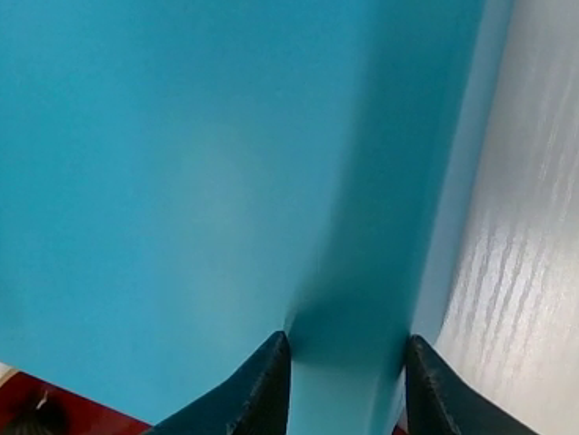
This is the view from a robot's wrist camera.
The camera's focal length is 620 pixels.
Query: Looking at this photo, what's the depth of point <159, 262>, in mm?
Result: 160 millimetres
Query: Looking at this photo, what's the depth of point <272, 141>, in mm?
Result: 136 millimetres
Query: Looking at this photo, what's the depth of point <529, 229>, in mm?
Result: 184 millimetres
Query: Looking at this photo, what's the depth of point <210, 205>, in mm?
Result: 148 millimetres
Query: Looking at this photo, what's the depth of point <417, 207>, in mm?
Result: 127 millimetres
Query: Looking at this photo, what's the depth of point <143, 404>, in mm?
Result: 178 millimetres
